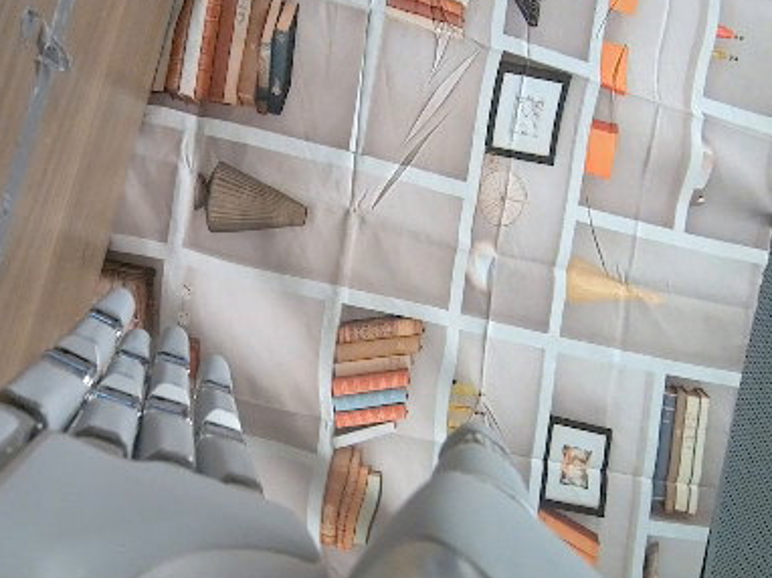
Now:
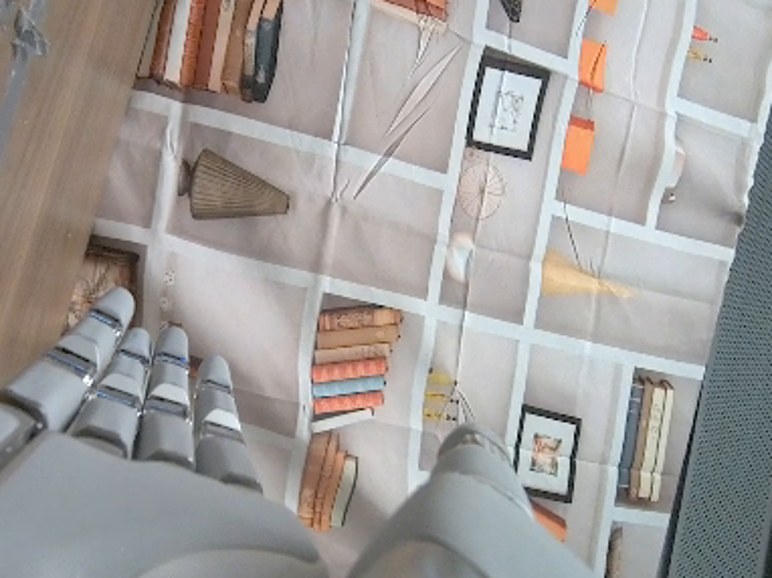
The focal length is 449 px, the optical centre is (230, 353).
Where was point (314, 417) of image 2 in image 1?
[336, 431]
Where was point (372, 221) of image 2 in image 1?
[392, 230]
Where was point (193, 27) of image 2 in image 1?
[207, 41]
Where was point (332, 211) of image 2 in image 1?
[350, 221]
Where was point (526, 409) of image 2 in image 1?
[553, 419]
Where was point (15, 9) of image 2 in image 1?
[38, 25]
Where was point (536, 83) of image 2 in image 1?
[556, 87]
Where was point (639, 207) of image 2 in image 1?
[667, 210]
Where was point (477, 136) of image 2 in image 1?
[497, 142]
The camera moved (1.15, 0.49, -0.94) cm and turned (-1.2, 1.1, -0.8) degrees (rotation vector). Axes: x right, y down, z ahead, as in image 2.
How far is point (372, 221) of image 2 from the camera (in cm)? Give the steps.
Same point in image 1: (392, 230)
Lens distortion: small, but non-square pixels can throw off triangulation
Estimated depth ≈ 56.3 cm
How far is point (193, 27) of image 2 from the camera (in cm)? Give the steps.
Same point in image 1: (207, 41)
Lens distortion: small, but non-square pixels can throw off triangulation
Estimated depth ≈ 52.4 cm
